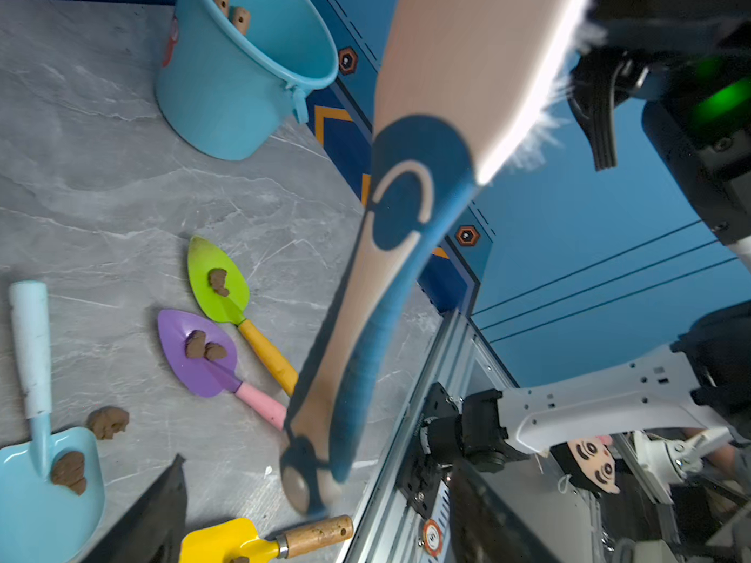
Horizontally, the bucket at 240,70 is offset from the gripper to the left.
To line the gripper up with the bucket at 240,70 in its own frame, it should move 8.7 centimetres to the left and 9.7 centimetres up.
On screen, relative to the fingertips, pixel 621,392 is higher.
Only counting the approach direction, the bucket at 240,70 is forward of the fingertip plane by 37.8 centimetres.
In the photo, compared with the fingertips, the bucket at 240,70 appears higher.
